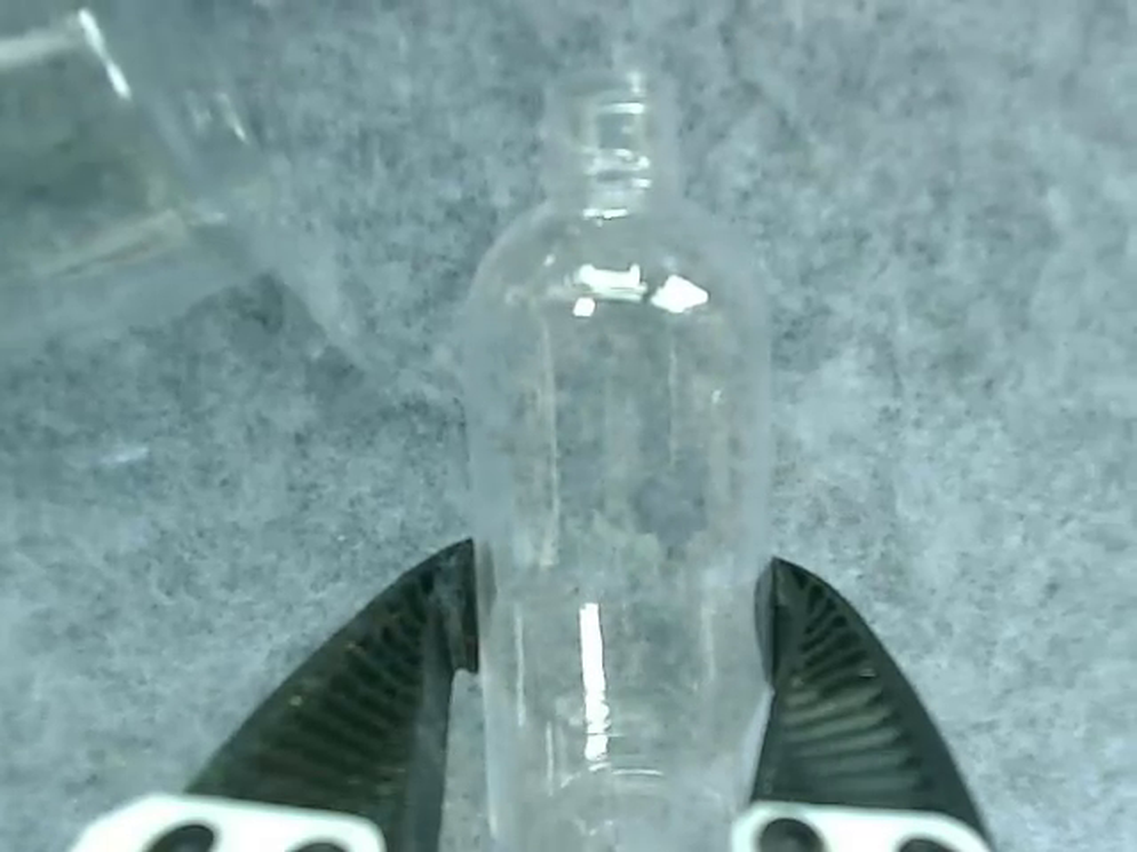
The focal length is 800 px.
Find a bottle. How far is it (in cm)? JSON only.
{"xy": [617, 359], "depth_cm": 11.8}
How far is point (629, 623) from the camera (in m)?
0.128
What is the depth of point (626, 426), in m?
0.121
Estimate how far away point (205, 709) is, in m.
0.136
